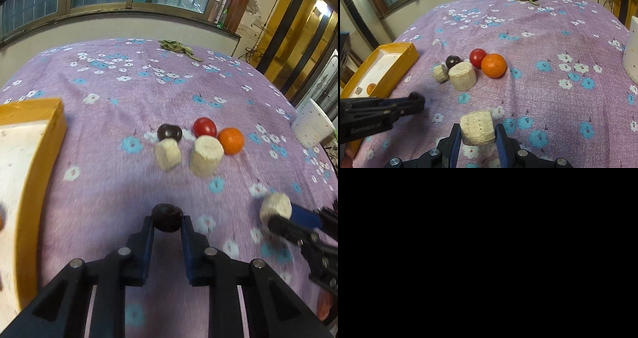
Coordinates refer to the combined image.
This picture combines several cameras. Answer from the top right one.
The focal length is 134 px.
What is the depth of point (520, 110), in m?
0.153
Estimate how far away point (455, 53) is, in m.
0.255
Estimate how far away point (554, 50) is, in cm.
19.6
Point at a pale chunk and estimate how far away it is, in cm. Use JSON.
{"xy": [477, 130], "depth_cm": 10.7}
